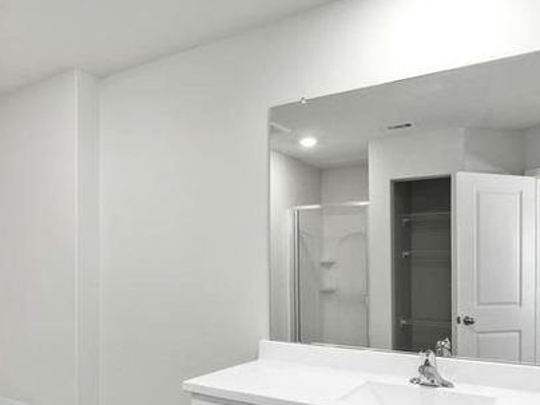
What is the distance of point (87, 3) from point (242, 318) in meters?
1.58

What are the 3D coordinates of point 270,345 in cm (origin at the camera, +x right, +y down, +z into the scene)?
(0, 67, 226)

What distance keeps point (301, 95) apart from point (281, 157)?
0.93 feet

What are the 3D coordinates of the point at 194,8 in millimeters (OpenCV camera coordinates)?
(-346, -840, 2349)

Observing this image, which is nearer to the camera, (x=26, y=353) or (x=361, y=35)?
(x=361, y=35)

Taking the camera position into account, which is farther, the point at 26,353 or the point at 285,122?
the point at 26,353

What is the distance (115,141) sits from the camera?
2.97 metres

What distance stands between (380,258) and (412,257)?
13 cm

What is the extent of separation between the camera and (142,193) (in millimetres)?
2825

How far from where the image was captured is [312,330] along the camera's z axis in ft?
7.22

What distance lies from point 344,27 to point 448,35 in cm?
44

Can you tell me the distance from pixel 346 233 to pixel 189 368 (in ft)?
3.60

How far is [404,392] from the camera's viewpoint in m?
1.80

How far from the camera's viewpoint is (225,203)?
2.51 m

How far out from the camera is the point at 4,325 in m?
3.11

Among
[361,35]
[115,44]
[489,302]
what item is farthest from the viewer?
[115,44]

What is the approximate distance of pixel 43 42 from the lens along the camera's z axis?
2619 millimetres

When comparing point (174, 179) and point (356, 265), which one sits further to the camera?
point (174, 179)

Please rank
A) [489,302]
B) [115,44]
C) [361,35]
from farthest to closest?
[115,44]
[361,35]
[489,302]

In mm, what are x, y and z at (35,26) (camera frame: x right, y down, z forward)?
(-1129, -825, 2459)

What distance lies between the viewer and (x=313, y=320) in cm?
221

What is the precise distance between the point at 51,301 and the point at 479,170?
238cm

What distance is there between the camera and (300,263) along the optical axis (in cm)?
229
